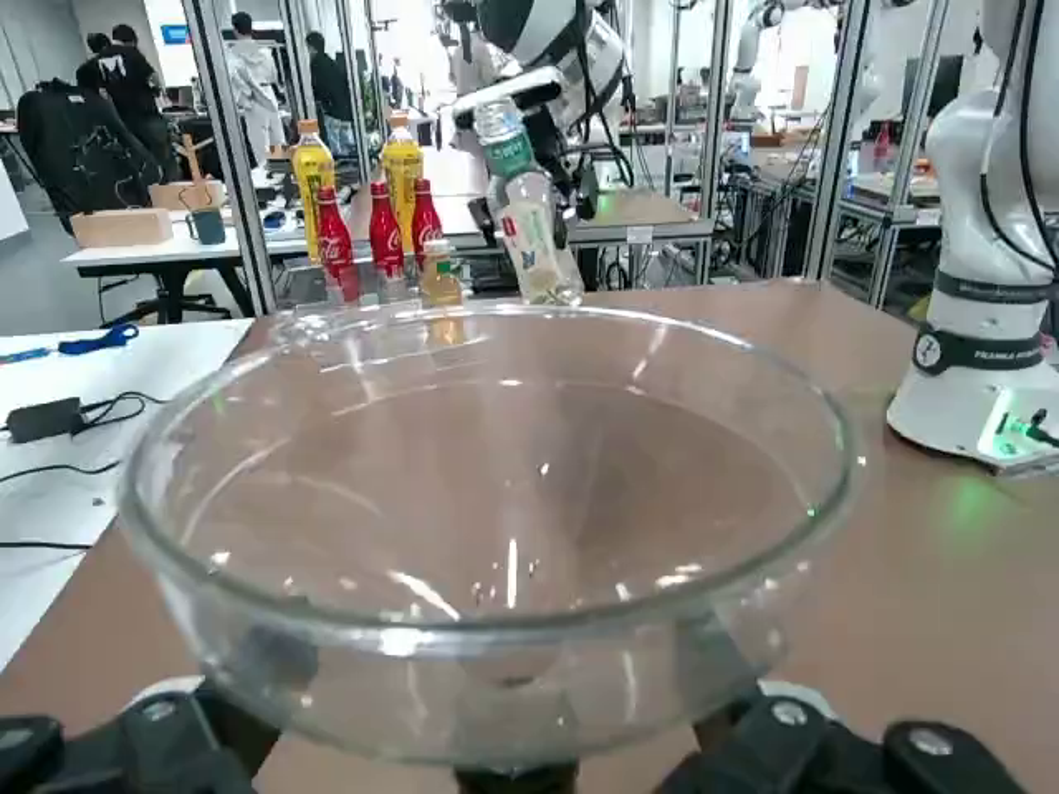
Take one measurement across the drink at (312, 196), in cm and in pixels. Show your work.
Actual span ~ 22.3 cm
Edges: (312, 121), (312, 260)
Span in pixels = 260 - 121 = 139 px
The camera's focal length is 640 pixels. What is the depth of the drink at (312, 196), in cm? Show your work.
Depth = focal length * actual span / span in pixels = 640 * 22.3 / 139 = 102.7 cm
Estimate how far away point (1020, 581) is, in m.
0.576
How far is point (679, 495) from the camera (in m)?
0.169
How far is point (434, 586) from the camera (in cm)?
17.5
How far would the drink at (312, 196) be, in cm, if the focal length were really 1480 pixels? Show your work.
Depth = focal length * actual span / span in pixels = 1480 * 22.3 / 139 = 237.4 cm
